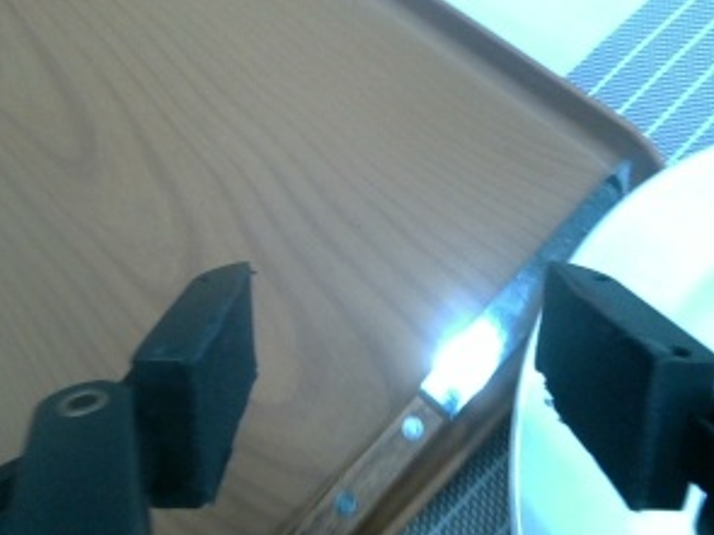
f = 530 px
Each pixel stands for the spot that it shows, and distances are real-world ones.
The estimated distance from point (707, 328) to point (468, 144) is 9.6cm.
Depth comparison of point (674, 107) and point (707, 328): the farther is point (674, 107).
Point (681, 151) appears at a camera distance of 19.0cm.
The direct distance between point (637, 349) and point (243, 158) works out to 15.7cm.
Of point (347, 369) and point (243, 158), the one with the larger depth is point (243, 158).
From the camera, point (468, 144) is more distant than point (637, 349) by 12.1cm.
